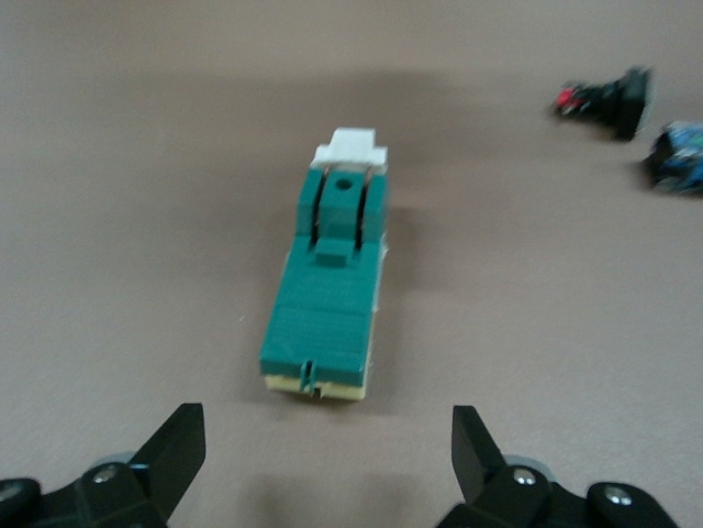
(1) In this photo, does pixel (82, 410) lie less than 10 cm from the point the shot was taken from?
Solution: No
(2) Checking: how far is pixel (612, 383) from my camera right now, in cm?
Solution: 19.5 cm
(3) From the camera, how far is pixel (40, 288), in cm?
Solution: 22.7 cm
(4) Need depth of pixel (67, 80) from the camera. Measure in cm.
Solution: 36.8 cm
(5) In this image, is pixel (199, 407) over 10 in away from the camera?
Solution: No
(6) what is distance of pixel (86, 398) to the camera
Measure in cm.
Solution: 18.9 cm
